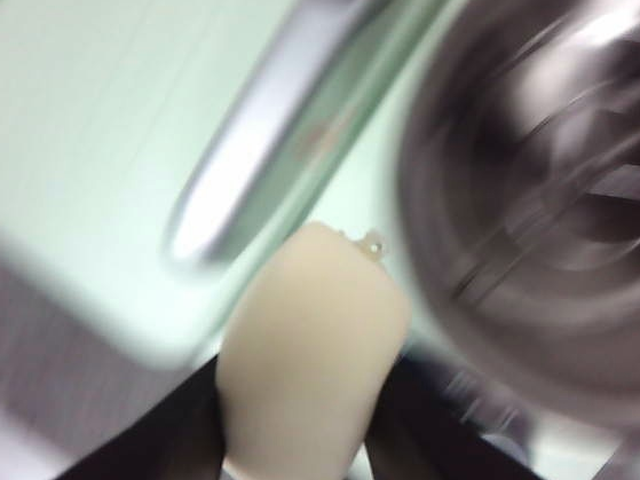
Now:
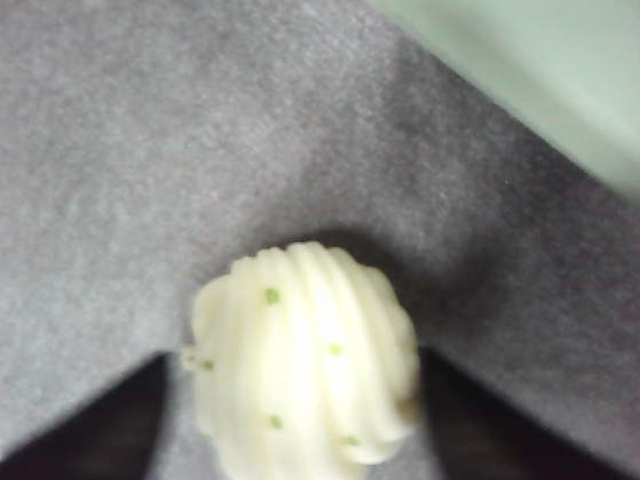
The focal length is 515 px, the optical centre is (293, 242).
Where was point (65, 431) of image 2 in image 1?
on the gripper
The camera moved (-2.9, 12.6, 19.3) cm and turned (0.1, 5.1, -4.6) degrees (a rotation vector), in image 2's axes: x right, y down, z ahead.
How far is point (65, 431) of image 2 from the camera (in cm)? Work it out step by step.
In image 1: it moves with the camera, so can't triangulate
Estimated depth ≈ 8.5 cm
